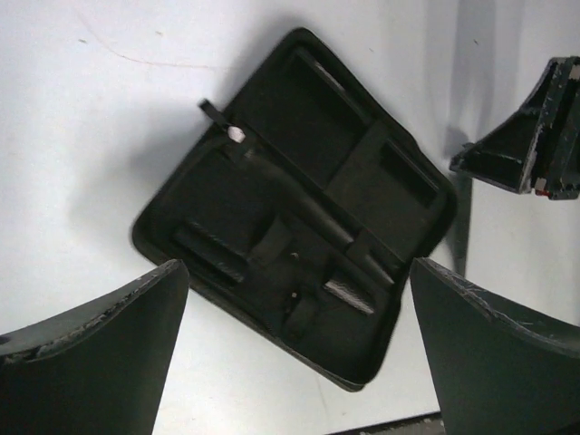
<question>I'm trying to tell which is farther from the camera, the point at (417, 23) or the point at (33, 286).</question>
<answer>The point at (417, 23).</answer>
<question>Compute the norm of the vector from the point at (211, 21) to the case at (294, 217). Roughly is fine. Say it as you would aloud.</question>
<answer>Sixteen centimetres.</answer>
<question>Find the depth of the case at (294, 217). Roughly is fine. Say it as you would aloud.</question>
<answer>Thirty-one centimetres.</answer>
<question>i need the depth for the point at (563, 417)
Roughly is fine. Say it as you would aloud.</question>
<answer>Six centimetres.</answer>
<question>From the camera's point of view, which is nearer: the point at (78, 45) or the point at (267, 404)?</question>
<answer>The point at (78, 45).</answer>
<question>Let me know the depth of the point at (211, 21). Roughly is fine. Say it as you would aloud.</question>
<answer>Twenty-nine centimetres.</answer>
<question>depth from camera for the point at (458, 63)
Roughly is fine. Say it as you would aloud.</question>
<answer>Thirty-seven centimetres.</answer>
